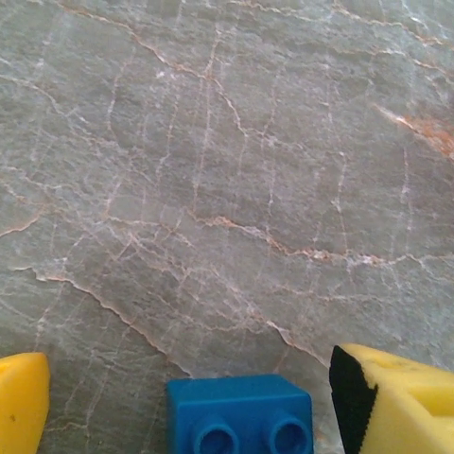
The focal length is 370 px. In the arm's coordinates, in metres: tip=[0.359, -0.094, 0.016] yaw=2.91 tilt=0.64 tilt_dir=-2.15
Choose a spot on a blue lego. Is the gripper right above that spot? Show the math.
Blue lego: at (256, 413)
Where the gripper would land: (189, 360)
Gap right in the picture: about 0.011 m
Gap up in the picture: about -0.008 m
Picture right, in the arm's axes = (cos(yaw), sin(yaw)) = (cos(2.91), sin(2.91)) = (-0.973, 0.230)
Picture up, in the arm's axes = (-sin(yaw), cos(yaw)) = (-0.230, -0.973)
Move = gap right * picture right + gap up * picture up = 0.011 * (-0.973, 0.230) + (-0.008) * (-0.230, -0.973) = (-0.009, 0.010) m
New position = tip + move = (0.359, -0.094) + (-0.009, 0.010) = (0.350, -0.084) m
Length of the move = sqrt((-0.009)^2 + 0.010^2) = 0.013 m
Lined up (within 0.02 m)? 0.013 < 0.02, so yes
